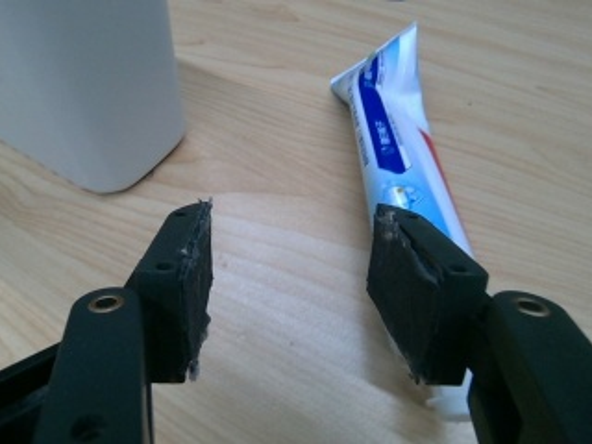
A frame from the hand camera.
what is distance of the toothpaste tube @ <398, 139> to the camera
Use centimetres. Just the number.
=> 18.4
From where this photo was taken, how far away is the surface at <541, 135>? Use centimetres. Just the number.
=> 24.7
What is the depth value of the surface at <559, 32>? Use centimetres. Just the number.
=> 31.8
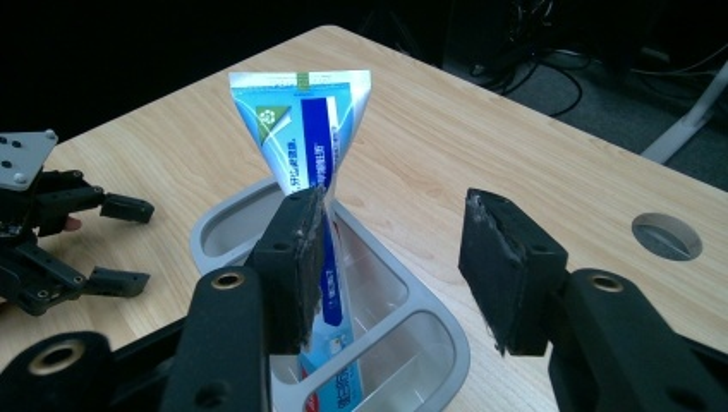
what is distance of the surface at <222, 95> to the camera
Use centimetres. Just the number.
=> 48.5
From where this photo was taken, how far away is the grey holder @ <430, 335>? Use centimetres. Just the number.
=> 16.3
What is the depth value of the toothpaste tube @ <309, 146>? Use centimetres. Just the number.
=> 15.2
